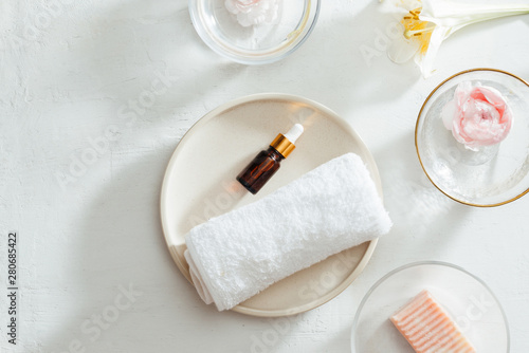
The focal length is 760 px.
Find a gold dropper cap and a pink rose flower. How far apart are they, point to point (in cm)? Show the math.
Gold dropper cap: pixel (287, 141), depth ~ 66.2 cm
Pink rose flower: pixel (477, 115), depth ~ 65.2 cm
Offset across the image ~ 16.5 cm
Depth offset = 66.2 - 65.2 = 1.0 cm
Distance = sqrt(offset across the image**2 + depth offset**2) = sqrt(16.5**2 + 1.0**2) = 16.5 cm
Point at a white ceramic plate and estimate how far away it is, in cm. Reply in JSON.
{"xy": [222, 193], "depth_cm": 67.8}
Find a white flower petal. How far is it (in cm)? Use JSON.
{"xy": [431, 51], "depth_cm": 67.1}
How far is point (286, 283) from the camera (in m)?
0.676
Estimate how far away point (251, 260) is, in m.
0.637
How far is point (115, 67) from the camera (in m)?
0.694
